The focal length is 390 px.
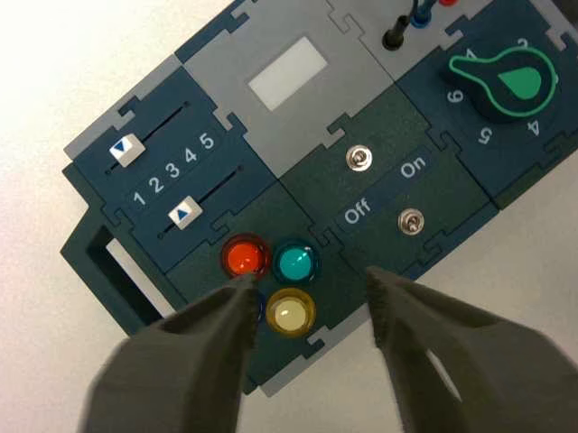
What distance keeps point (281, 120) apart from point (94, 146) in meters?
0.13

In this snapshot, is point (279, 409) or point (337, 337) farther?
point (279, 409)

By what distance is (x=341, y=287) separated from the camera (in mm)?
272

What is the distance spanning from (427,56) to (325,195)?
4.60 inches

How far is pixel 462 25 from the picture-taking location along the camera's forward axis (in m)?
0.26

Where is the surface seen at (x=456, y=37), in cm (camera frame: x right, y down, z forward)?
(11.3, -12.1, 26.4)

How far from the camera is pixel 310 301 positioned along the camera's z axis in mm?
270

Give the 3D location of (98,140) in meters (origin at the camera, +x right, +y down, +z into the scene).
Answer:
(-0.132, -0.053, 0.270)

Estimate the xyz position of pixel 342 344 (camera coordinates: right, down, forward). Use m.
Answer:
(0.049, 0.116, 0.355)

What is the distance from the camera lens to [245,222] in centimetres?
27.2

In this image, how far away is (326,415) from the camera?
360 millimetres

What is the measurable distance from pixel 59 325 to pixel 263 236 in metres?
0.22

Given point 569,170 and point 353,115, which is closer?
point 353,115

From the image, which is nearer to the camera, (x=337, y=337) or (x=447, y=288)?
(x=337, y=337)

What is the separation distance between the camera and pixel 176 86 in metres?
0.27

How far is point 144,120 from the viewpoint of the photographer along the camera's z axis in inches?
10.61

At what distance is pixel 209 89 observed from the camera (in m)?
0.27

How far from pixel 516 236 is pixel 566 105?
0.13 m

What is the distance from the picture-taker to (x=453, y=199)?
0.27m

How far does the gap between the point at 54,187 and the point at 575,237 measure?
1.528 ft

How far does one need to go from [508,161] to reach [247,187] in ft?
0.58
